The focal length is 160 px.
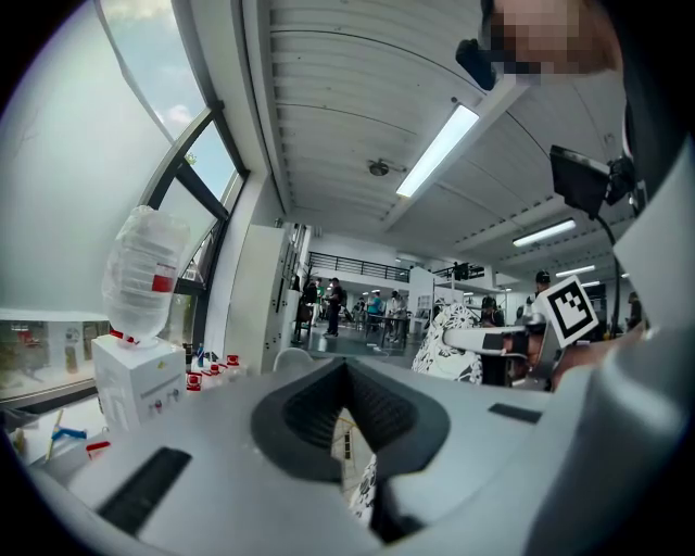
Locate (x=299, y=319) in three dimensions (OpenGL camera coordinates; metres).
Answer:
(-0.901, -0.782, -3.035)

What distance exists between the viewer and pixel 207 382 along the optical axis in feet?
2.643

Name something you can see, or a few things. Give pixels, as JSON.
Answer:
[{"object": "cushion", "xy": [447, 345]}]

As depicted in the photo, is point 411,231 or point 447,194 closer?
point 447,194

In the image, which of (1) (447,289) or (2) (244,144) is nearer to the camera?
(2) (244,144)

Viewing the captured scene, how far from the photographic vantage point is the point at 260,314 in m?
1.456

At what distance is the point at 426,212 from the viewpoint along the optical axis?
8.305 ft

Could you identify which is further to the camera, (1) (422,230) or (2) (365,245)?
(2) (365,245)

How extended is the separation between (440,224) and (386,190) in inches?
53.67

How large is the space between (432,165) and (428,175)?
13.4cm

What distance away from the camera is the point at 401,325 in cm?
409.0

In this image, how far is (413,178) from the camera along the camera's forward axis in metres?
1.491

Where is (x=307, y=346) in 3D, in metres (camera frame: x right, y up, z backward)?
(-0.719, -1.279, -2.916)

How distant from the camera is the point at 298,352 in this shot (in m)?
1.065

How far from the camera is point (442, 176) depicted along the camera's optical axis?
1.720 metres

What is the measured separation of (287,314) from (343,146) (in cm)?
231.2

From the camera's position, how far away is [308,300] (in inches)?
127.71

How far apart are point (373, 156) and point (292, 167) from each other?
1.081m
